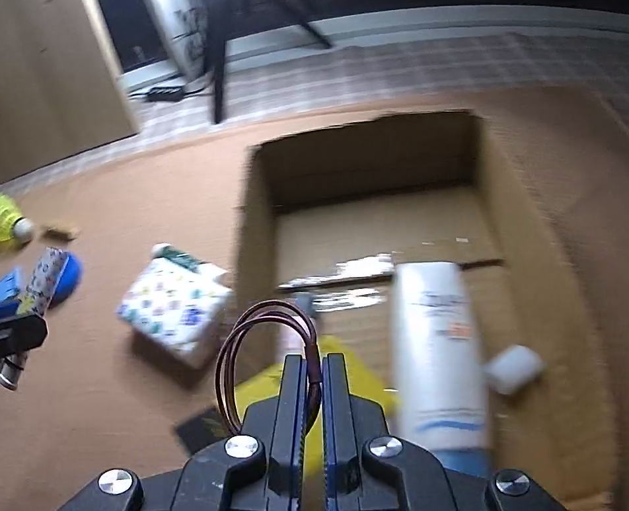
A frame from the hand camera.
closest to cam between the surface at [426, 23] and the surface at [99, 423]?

The surface at [99, 423].

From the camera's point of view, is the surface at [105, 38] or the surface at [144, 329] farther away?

The surface at [105, 38].

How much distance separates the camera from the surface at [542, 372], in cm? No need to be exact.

~20 cm.

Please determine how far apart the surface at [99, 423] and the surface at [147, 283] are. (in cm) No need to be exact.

~11 cm.

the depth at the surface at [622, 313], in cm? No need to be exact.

~22 cm.

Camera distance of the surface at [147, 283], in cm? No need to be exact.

~27 cm.

